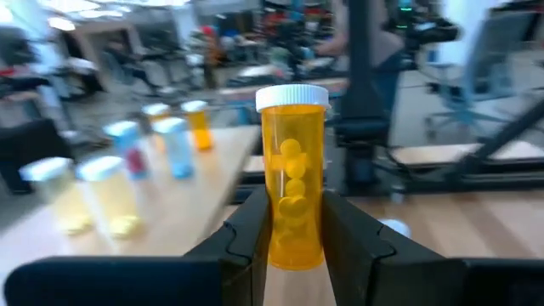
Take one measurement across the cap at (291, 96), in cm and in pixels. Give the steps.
Physical size ≈ 2.6 cm
Edges: (256, 99), (328, 94)
Apparent size = √((328 - 256)² + (99 - 94)²) = 72 px
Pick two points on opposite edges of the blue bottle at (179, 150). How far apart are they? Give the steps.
Physical size ≈ 6.5 cm
Edges: (166, 118), (190, 175)
Apparent size = √((190 - 166)² + (175 - 118)²) = 62 px
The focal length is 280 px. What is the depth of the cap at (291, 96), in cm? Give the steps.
Depth = focal length × physical size / apparent size = 280 × 2.6 / 72 = 10.1 cm
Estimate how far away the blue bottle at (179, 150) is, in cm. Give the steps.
Depth = focal length × physical size / apparent size = 280 × 6.5 / 62 = 29.4 cm
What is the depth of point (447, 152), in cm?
52.6
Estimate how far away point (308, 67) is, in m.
1.462
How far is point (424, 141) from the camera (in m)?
2.216
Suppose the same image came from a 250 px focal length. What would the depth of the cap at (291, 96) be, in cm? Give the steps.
Depth = focal length × physical size / apparent size = 250 × 2.6 / 72 = 9.0 cm
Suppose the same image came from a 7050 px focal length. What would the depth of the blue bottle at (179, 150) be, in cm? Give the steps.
Depth = focal length × physical size / apparent size = 7050 × 6.5 / 62 = 739.1 cm
